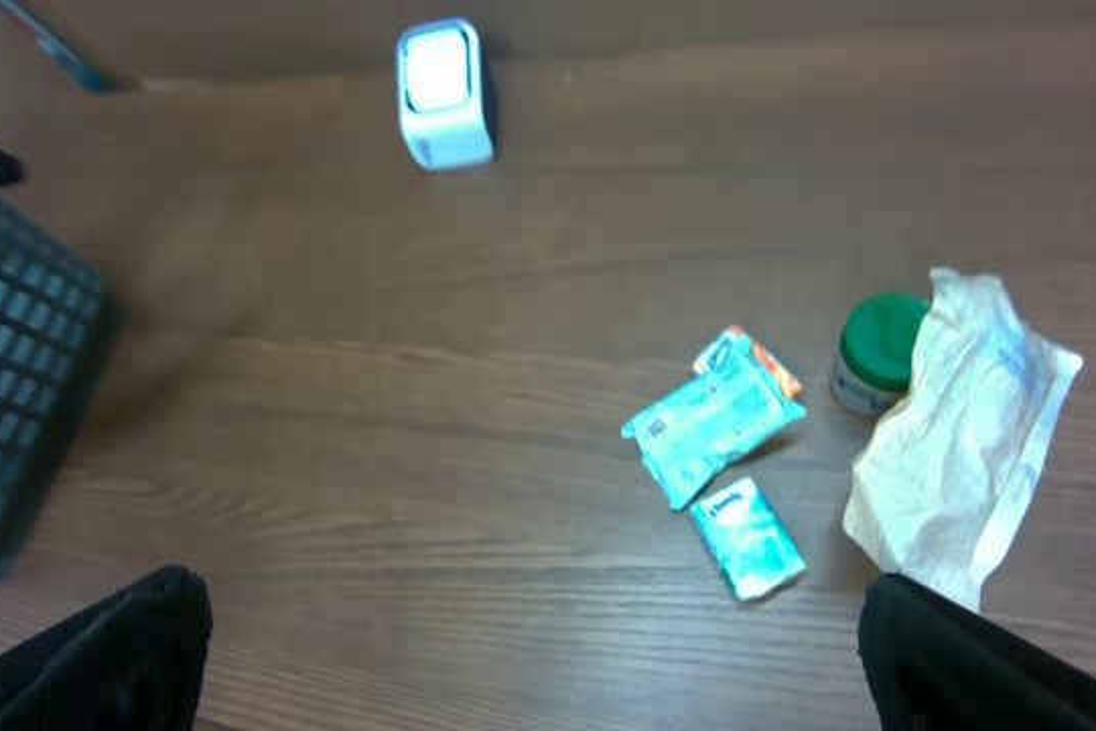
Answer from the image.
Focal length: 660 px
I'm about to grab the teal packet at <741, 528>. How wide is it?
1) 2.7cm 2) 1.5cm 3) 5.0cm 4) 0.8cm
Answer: 3
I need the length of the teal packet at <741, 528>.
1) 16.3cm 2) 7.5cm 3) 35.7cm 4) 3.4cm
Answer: 2
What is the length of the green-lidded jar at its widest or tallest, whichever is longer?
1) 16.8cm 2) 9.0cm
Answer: 2
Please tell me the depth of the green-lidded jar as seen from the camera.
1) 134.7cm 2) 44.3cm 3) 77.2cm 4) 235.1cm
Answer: 2
